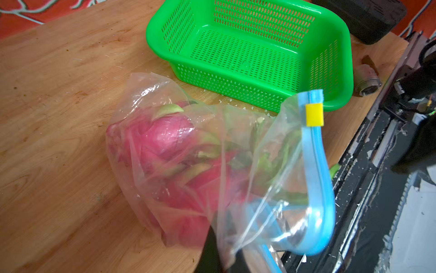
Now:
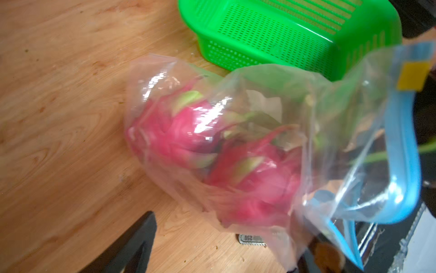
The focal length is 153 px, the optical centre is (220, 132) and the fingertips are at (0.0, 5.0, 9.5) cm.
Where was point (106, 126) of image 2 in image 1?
[85, 148]
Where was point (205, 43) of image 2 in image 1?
[175, 66]
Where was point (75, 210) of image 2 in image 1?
[51, 234]
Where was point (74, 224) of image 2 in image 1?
[49, 249]
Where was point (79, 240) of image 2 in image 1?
[53, 265]
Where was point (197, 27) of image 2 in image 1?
[165, 54]
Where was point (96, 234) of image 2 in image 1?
[71, 256]
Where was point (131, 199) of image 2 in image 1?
[107, 218]
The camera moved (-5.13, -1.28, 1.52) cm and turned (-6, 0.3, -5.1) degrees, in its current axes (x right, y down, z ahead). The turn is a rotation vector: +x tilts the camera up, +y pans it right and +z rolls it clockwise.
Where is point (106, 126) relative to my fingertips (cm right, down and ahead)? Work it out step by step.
In image 1: (85, 148)
Lens distortion: small
Without the rotation = (85, 148) rotated by (6, -0.3, 5.1) degrees = (84, 120)
Shift in x = 84 - 106 = -22 px
Pixels from centre = 84 - 220 = -136 px
Depth = (focal length * move right - pixels from centre * move ahead) / shift = (153 * (-5.13) - (-136) * 1.52) / (-22) = (-784.89 - (-206.72)) / (-22) = -578.17 / (-22) = 26.3 cm
Right of the camera: about -19.8 cm
Down from the camera: about -1.0 cm
Offset = (right, down, depth) - fingertips = (-19.8, -1.0, 26.3) - (0.0, 5.0, 9.5) = (-19.8, -6.0, 16.8) cm
Is that point where the fingertips would close? no
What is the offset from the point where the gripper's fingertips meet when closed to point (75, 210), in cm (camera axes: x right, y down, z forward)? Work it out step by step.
In image 1: (51, 234)
Lens distortion: small
Without the rotation = (51, 234) rotated by (6, -0.3, 5.1) degrees = (51, 199)
Shift in x = 51 - 75 = -24 px
Pixels from centre = 51 - 220 = -169 px
Depth = (focal length * move right - pixels from centre * move ahead) / shift = (153 * (-5.13) - (-169) * 1.52) / (-24) = (-784.89 - (-256.88)) / (-24) = -528.01 / (-24) = 22.0 cm
Right of the camera: about -20.9 cm
Down from the camera: about 10.6 cm
Offset = (right, down, depth) - fingertips = (-20.9, 10.6, 22.0) - (0.0, 5.0, 9.5) = (-20.9, 5.6, 12.5) cm
Is that point where the fingertips would close? no
